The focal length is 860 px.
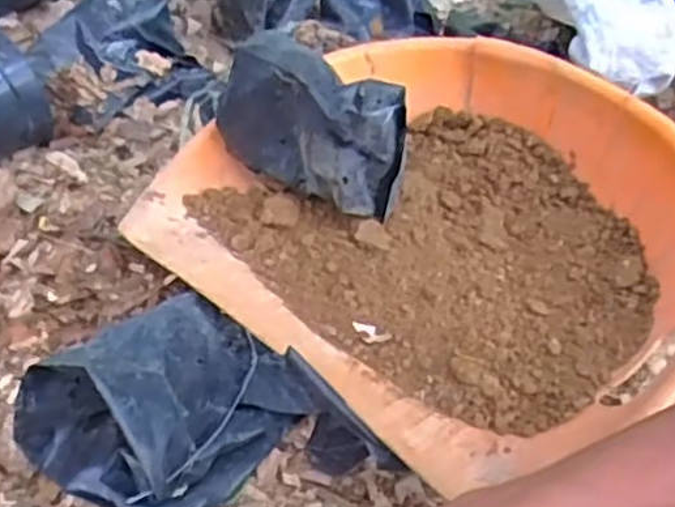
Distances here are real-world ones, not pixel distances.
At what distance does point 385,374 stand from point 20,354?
0.272m

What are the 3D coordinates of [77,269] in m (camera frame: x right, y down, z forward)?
(-0.207, 0.013, 0.680)

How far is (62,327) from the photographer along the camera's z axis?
2.136ft

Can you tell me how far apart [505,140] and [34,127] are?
1.487 feet

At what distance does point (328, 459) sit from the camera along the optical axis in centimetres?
59.5

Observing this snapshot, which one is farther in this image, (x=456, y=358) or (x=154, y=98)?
(x=154, y=98)

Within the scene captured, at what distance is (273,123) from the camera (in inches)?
27.87

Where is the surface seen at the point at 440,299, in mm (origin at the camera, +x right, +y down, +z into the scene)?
(78, 36, 652)

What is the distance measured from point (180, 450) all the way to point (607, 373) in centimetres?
31.8

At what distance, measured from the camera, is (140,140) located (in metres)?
0.905

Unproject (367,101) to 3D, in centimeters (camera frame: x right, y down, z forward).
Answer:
(2.3, -12.0, 69.7)

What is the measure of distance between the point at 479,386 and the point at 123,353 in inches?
9.66

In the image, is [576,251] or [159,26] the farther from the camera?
[159,26]

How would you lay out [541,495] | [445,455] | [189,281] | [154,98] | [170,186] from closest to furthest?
[541,495], [445,455], [189,281], [170,186], [154,98]

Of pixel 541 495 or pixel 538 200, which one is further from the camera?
pixel 538 200

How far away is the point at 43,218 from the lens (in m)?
0.764

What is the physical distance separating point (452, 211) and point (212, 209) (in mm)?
209

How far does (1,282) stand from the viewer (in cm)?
69.2

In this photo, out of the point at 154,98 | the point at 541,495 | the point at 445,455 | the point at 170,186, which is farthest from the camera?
the point at 154,98

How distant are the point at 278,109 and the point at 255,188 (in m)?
0.083

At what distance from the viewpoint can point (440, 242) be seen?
0.716 meters

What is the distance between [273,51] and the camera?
2.260ft

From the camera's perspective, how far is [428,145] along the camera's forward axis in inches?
31.95
